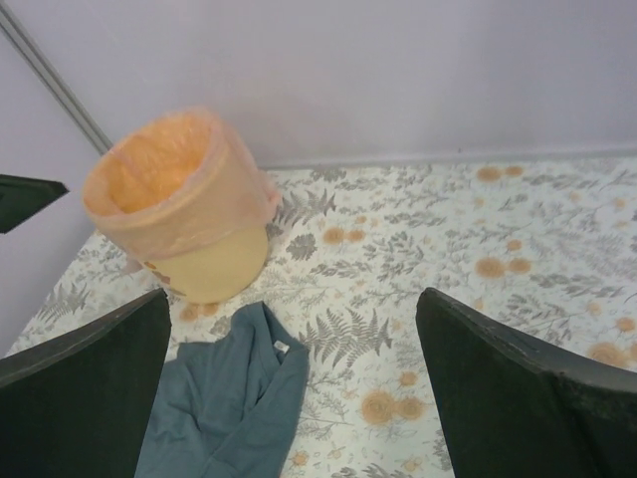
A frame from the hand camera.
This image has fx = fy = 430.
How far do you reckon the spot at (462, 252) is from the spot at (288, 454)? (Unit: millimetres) 390 millimetres
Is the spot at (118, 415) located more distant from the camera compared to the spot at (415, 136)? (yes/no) No
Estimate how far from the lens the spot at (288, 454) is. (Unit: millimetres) 548 millimetres
